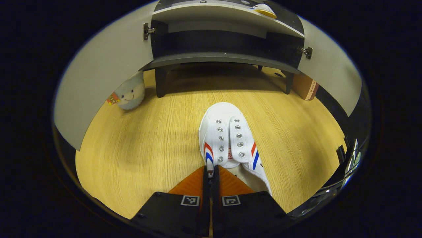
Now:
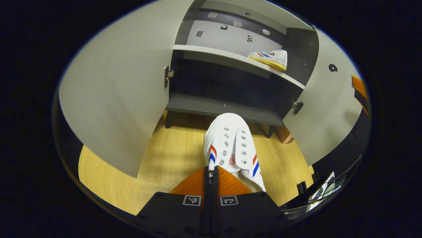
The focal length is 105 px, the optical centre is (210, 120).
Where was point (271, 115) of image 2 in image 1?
[282, 62]
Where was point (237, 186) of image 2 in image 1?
on the gripper
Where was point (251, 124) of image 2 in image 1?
[263, 82]
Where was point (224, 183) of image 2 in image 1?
on the gripper
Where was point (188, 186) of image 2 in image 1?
on the gripper
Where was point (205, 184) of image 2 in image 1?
on the gripper
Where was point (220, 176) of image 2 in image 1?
on the gripper
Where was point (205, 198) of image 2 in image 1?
on the gripper
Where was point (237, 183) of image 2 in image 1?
on the gripper
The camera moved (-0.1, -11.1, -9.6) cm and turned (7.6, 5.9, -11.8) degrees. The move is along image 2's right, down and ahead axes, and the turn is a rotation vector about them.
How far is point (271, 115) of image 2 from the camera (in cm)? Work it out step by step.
In image 1: (282, 62)
Lens distortion: too large to triangulate
Depth by eye ≈ 38.5 cm
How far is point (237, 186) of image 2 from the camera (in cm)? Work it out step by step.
In image 1: it moves with the camera, so can't triangulate
Depth by eye ≈ 8.2 cm
